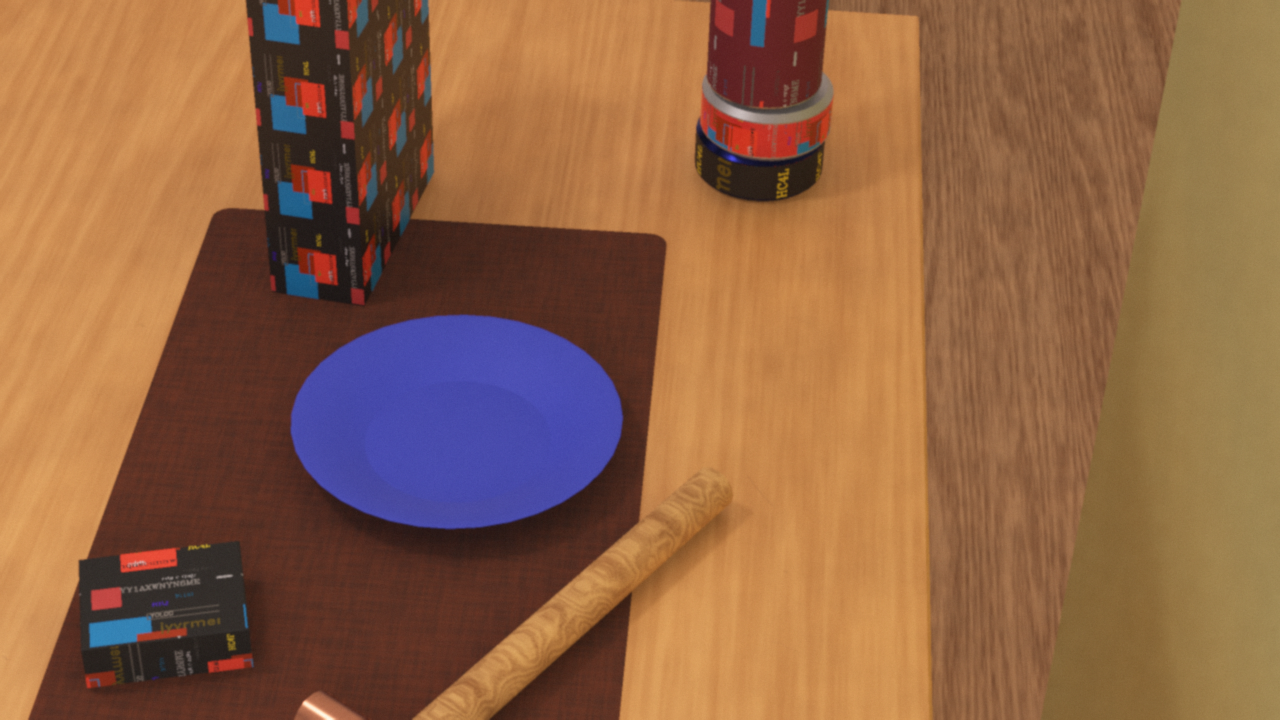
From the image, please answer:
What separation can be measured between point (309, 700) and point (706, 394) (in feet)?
1.11

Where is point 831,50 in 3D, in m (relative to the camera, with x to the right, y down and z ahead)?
(0.137, -0.222, 1.674)

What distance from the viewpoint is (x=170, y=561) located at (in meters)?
1.21

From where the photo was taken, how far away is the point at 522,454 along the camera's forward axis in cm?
131.5

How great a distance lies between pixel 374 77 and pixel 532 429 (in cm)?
22.8

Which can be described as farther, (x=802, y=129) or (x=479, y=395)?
(x=802, y=129)

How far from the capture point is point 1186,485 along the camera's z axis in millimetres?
1547

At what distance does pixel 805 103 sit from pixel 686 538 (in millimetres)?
359

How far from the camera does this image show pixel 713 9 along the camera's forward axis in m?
1.46

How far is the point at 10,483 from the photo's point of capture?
50.83 inches

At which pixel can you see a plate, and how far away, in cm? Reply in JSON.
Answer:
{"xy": [456, 421], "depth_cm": 133.6}

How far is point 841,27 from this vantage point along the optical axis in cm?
170.0

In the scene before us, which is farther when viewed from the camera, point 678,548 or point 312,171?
point 312,171

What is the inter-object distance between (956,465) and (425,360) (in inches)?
58.77

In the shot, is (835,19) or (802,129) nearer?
(802,129)

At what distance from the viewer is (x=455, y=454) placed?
4.308ft

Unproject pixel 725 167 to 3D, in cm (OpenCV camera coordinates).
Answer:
(5.5, -12.4, 151.0)

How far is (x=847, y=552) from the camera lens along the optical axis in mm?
1266
